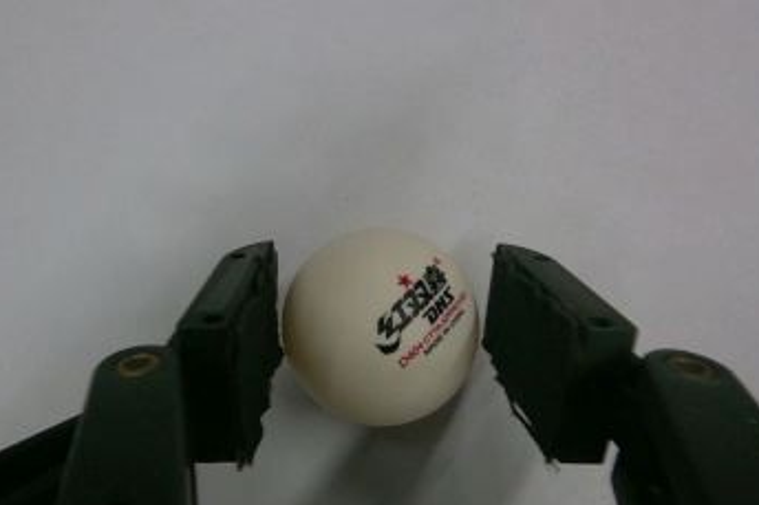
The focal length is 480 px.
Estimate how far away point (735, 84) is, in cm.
13.6
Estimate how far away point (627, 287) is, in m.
0.120
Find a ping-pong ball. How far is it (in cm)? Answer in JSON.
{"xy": [380, 325], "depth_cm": 7.3}
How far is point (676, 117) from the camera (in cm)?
13.4
